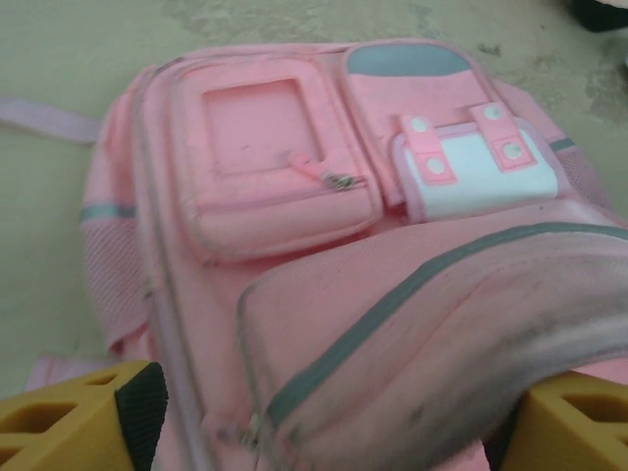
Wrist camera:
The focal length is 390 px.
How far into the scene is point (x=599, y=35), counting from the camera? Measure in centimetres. ~48.7 cm.
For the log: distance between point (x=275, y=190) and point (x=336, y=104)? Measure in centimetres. ~7.7 cm.
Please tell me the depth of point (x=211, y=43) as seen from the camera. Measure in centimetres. ~37.5 cm.
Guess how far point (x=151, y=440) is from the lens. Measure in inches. ~3.5 in.
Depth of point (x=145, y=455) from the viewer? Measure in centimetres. ~8.6 cm.
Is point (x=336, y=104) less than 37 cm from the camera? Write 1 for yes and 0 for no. 1
